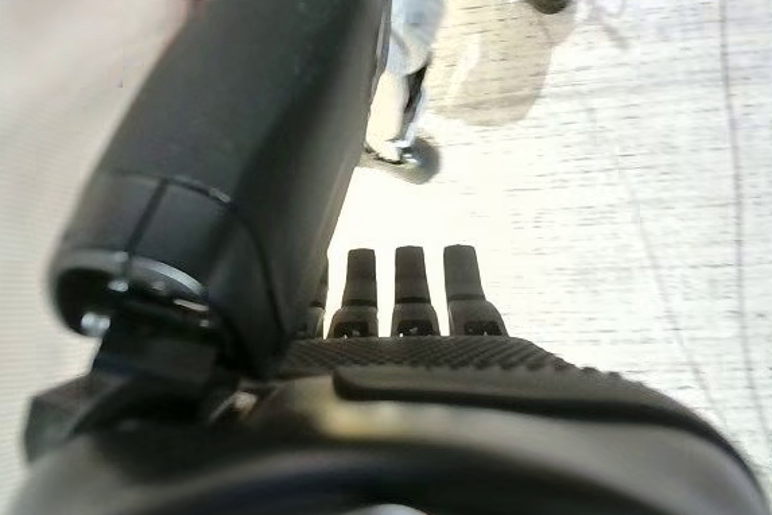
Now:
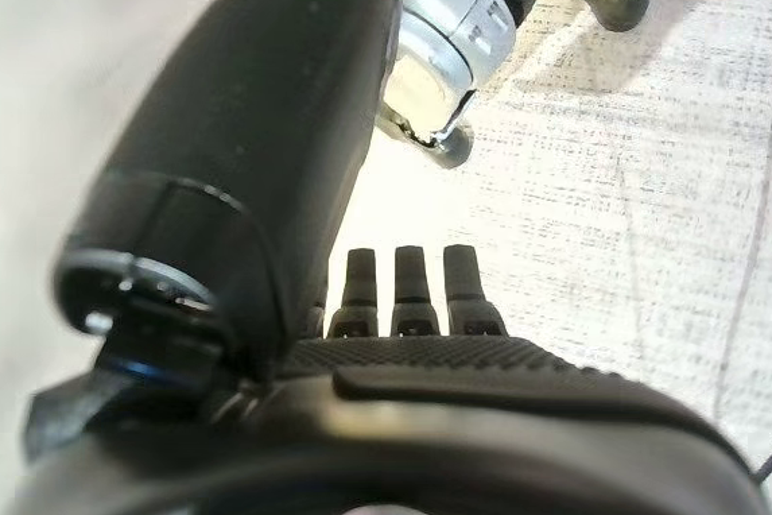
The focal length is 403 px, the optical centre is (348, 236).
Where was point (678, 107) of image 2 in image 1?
[630, 70]
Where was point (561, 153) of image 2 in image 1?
[531, 140]
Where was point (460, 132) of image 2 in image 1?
[423, 143]
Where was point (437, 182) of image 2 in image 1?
[415, 198]
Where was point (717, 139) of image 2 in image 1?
[677, 91]
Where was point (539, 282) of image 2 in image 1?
[549, 276]
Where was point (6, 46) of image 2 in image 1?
out of view
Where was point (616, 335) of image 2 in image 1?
[645, 312]
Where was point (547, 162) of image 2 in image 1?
[520, 152]
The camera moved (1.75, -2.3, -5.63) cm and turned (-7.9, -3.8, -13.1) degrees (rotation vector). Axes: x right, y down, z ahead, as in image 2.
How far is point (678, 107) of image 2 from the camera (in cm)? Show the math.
In image 1: (630, 70)
Lens distortion: small
With the camera's turn undone = (630, 70) rotated by (7.9, 3.8, 13.1) degrees = (732, 72)
Disparity in x = 732 - 678 = 54 px
Pixels from centre = 732 - 348 = 384 px
Depth = (focal length · move right - pixels from centre · move ahead) / disparity = (403 · 1.75 - 384 · (-5.63)) / 54 = (705.25 - (-2161.92)) / 54 = 2867.17 / 54 = 53.1 cm
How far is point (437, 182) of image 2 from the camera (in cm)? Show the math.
In image 1: (415, 198)
Lens distortion: small
With the camera's turn undone = (415, 198) rotated by (7.9, 3.8, 13.1) degrees = (458, 160)
Disparity in y = 160 - 182 = -22 px
Pixels from centre = 160 - 236 = -76 px
Depth = (focal length · move down - pixels from centre · move ahead) / disparity = (403 · (-2.3) - (-76) · (-5.63)) / (-22) = (-926.9 - 427.88) / (-22) = -1354.78 / (-22) = 61.6 cm
